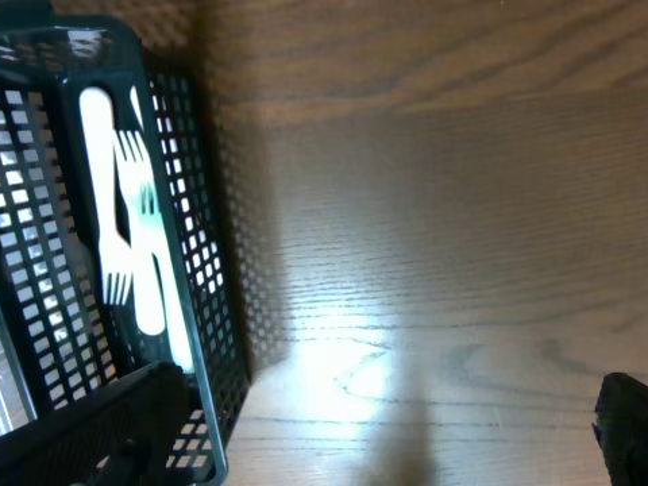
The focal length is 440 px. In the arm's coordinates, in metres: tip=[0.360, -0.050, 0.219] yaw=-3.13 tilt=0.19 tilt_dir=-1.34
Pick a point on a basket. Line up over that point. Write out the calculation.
Basket: at (35, 54)
Spot straight below the gripper: (402, 211)
Error right in the picture ≈ -0.212 m
Error up in the picture ≈ 0.100 m
Picture right, in the arm's axes = (cos(yaw), sin(yaw)) = (cos(-3.13), sin(-3.13)) = (-1.000, -0.012)
Picture up, in the arm's axes = (-sin(yaw), cos(yaw)) = (0.012, -1.000)
Move = error right · picture right + error up · picture up = -0.212 · (-1.000, -0.012) + 0.100 · (0.012, -1.000) = (0.213, -0.097) m
New position = tip + move = (0.360, -0.050) + (0.213, -0.097) = (0.573, -0.147) m
Distance to move = √(0.213² + (-0.097)²) = 0.234 m
Lined up already (within 0.02 m)? 0.234 ≥ 0.02, so no
